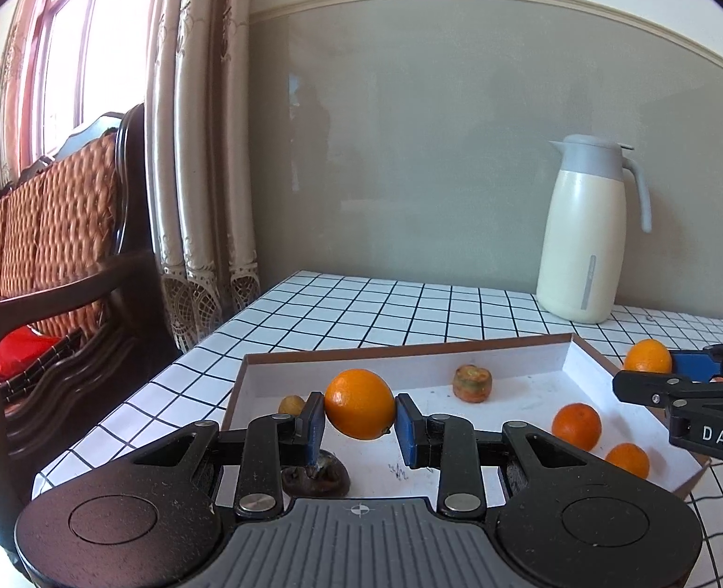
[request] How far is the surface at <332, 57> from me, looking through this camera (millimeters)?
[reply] 545 mm
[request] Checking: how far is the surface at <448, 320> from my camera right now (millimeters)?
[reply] 469 mm
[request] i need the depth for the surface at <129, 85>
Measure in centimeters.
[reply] 78.8 cm
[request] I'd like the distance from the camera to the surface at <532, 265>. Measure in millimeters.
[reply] 567 mm
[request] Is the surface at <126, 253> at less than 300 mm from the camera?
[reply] nope
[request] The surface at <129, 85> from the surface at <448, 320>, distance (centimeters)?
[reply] 116.0 cm
